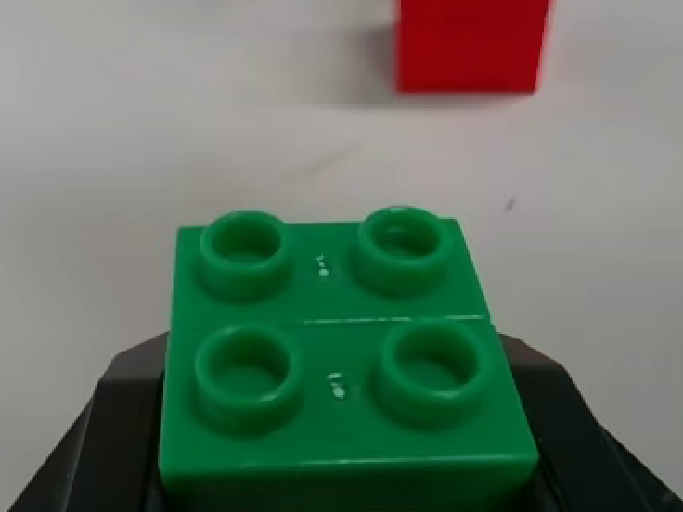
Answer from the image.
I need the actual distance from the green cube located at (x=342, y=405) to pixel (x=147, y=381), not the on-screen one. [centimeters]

approximately 2.1cm

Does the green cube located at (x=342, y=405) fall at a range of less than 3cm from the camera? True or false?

false

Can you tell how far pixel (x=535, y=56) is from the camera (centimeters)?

approximately 16.9cm

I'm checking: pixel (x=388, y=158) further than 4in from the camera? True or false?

true

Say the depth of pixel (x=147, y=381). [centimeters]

approximately 7.3cm

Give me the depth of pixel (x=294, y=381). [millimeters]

approximately 64mm

